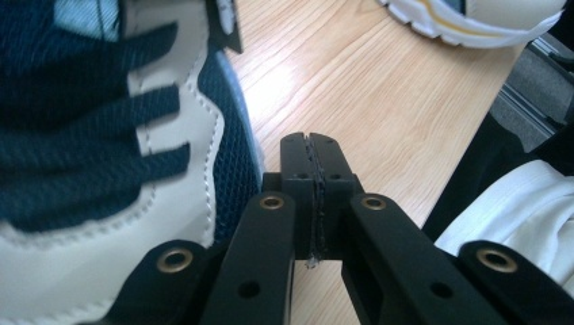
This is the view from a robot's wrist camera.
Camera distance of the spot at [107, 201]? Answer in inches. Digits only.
4.2

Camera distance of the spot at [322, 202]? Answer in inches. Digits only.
3.2

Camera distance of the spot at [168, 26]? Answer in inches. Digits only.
5.4

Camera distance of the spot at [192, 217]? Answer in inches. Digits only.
4.1

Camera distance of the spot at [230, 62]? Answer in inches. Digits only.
5.7

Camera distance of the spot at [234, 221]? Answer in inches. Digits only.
4.1

